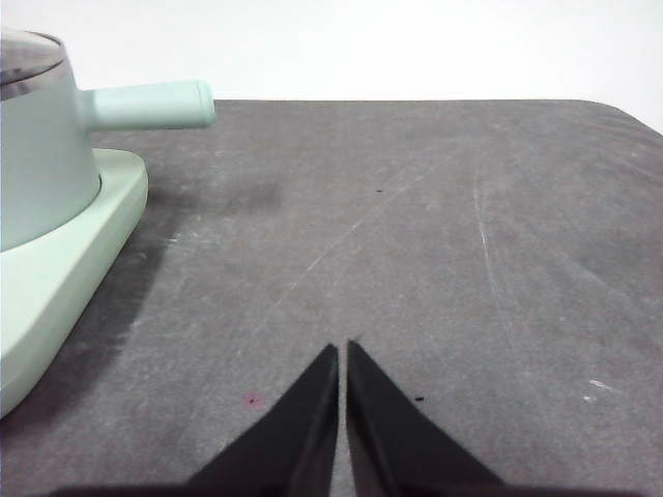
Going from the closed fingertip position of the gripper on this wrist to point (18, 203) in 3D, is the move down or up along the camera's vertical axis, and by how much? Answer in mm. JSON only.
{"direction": "up", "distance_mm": 54}

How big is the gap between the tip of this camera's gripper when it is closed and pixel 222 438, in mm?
138

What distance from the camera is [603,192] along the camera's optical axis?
46.0 centimetres

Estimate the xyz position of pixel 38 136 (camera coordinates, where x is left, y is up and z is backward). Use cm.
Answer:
(16.6, 6.1, -25.8)

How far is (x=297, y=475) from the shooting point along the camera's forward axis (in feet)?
0.229

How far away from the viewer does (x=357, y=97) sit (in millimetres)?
698

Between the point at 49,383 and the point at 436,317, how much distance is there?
22.8 cm

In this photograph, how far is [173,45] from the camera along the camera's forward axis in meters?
0.646

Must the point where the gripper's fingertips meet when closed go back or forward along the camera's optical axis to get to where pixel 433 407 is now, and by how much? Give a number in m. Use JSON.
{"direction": "forward", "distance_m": 0.124}

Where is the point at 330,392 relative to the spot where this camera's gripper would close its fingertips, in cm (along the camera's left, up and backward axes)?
(0.3, -0.1, 2.6)

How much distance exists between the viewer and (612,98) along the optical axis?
71.2 centimetres

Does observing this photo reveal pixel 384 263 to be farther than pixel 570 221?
No

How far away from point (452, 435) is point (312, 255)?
0.566ft

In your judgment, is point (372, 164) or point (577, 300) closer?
point (577, 300)

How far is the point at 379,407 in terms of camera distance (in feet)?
0.287

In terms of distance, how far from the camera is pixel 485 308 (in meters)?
0.314

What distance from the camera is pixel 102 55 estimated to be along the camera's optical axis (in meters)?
0.648

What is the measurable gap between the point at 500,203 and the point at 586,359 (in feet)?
0.630

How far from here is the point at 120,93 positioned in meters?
0.302

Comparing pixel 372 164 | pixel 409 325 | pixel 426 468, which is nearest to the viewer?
pixel 426 468

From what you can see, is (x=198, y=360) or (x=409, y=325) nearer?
(x=198, y=360)

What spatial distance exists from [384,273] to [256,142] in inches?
11.18

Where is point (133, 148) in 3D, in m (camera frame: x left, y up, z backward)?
(0.231, 0.110, -0.526)

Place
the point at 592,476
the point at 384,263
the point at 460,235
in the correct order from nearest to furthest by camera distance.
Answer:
the point at 592,476, the point at 384,263, the point at 460,235

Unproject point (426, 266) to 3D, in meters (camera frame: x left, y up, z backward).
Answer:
(-0.065, -0.015, -0.351)

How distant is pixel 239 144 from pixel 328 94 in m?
0.210

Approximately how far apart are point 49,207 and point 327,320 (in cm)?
17.9
